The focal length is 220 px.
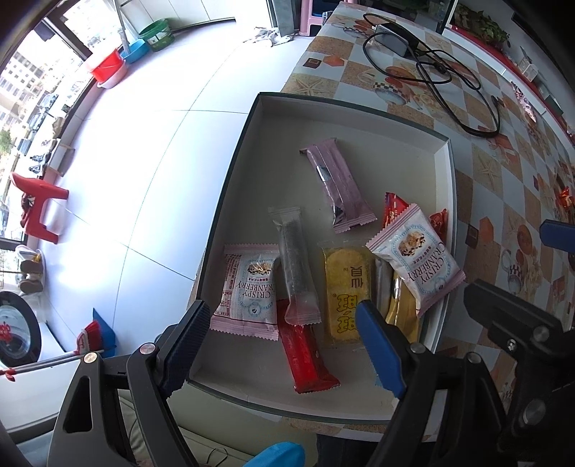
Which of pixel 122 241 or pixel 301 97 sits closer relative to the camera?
pixel 301 97

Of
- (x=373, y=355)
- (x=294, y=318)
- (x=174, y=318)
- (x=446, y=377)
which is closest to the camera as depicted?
(x=446, y=377)

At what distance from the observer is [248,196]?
218 mm

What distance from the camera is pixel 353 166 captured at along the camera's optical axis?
214 mm

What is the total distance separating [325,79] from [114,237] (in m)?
1.166

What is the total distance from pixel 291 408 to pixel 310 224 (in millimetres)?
178

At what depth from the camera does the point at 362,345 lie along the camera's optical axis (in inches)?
7.35

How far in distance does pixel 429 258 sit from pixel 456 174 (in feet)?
0.490

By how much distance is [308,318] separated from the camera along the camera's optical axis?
0.172m

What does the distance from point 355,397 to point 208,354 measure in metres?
0.160

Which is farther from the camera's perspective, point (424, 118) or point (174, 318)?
point (174, 318)

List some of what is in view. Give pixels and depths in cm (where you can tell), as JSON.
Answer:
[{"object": "shallow grey box", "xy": [229, 201], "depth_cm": 19.8}, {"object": "red stool", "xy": [40, 205]}, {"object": "mauve bar", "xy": [337, 186], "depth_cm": 20.4}, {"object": "red bar", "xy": [305, 355], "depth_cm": 17.3}, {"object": "yellow packet", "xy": [345, 290], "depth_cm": 18.2}, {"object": "clear dark stick", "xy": [294, 266]}]

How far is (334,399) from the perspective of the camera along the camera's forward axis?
18.3cm

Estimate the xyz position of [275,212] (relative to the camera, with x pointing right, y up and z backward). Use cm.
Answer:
(-0.8, 3.2, -21.4)

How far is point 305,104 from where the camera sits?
20.1 cm

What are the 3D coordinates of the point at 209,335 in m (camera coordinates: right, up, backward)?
(-0.076, -0.092, -0.203)

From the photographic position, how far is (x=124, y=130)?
1007 mm

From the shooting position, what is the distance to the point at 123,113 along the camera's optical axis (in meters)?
1.040
